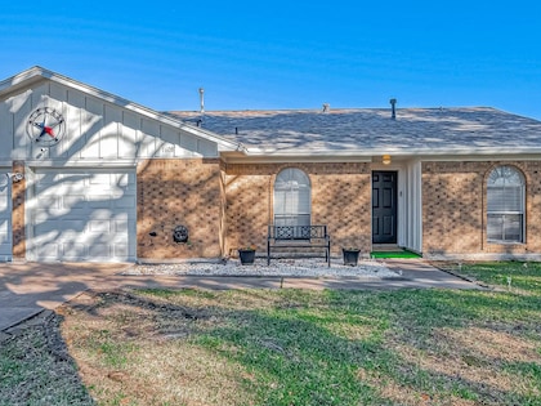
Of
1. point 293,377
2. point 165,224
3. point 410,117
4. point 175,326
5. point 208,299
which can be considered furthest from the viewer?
point 410,117

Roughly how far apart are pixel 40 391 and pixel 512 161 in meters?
11.0

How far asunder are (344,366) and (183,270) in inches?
214

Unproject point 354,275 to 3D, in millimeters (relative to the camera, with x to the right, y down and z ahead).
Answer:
(1629, 1395, 8234)

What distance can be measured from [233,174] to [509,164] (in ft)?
22.5

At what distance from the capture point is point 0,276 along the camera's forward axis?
7.83 meters

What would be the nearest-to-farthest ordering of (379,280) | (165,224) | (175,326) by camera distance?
(175,326) → (379,280) → (165,224)

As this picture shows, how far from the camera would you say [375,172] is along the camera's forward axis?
12154mm

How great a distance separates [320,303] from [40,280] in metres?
5.17

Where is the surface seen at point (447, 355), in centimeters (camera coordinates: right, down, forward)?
(171, 147, 418)

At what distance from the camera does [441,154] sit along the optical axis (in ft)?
33.8

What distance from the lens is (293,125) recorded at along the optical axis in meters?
12.6

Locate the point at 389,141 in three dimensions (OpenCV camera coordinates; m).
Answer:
(3.01, -1.59, 10.68)

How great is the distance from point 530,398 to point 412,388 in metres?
0.84

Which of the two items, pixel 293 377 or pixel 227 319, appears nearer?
pixel 293 377

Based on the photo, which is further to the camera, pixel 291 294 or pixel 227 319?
pixel 291 294

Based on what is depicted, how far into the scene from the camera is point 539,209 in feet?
35.0

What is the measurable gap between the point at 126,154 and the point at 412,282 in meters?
6.64

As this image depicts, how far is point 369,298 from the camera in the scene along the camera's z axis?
639 centimetres

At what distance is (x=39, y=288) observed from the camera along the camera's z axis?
6.85 m

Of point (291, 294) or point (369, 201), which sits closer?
point (291, 294)

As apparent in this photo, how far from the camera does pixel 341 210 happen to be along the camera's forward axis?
10481mm

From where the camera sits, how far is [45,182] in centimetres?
947
